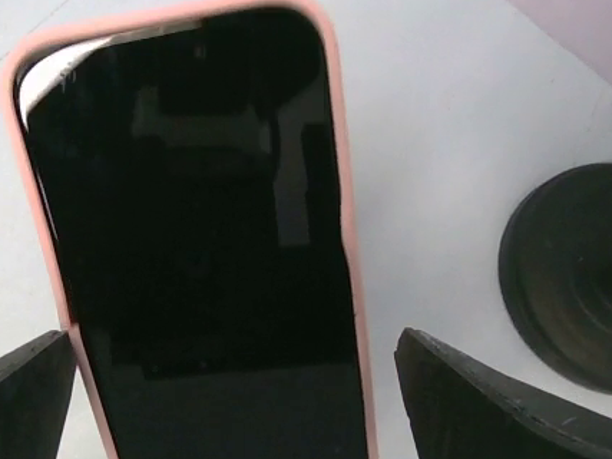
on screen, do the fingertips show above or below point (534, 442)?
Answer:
Above.
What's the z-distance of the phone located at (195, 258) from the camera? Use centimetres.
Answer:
14.2 centimetres.
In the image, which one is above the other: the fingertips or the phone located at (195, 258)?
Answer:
The phone located at (195, 258).
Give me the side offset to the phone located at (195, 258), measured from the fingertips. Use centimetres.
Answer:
1.0 centimetres to the left.
